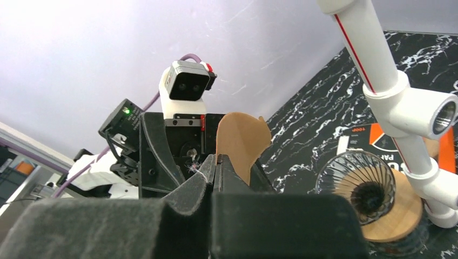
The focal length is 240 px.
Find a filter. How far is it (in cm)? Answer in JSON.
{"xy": [355, 176], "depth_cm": 37.6}
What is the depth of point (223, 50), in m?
0.73
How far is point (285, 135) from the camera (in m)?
0.73
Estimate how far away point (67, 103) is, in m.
0.66
